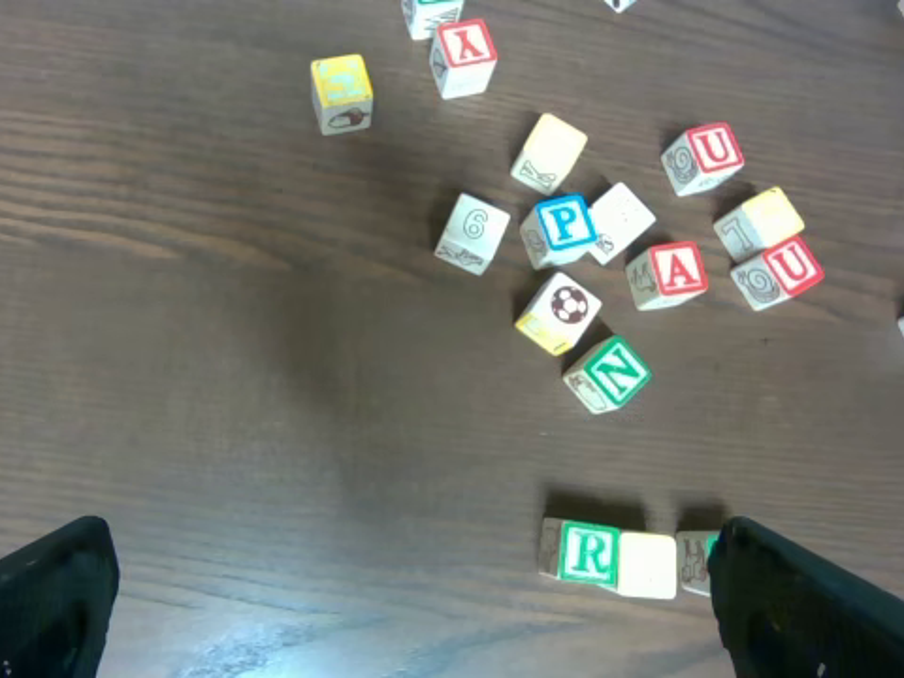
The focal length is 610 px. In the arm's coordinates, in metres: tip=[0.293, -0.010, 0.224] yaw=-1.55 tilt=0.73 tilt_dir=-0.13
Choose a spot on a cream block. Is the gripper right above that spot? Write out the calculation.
Cream block: at (646, 564)
Spot straight below the gripper: (343, 519)
Error right in the picture ≈ 0.149 m
Error up in the picture ≈ -0.020 m
Picture right, in the arm's axes = (cos(yaw), sin(yaw)) = (cos(-1.55), sin(-1.55)) = (0.021, -1.000)
Picture up, in the arm's axes = (-sin(yaw), cos(yaw)) = (1.000, 0.021)
Move = error right * picture right + error up * picture up = 0.149 * (0.021, -1.000) + (-0.020) * (1.000, 0.021) = (-0.017, -0.149) m
New position = tip + move = (0.293, -0.010) + (-0.017, -0.149) = (0.276, -0.159) m
Distance to move = sqrt((-0.017)^2 + (-0.149)^2) = 0.150 m
Lined up (within 0.02 m)? 0.150 >= 0.02, so no
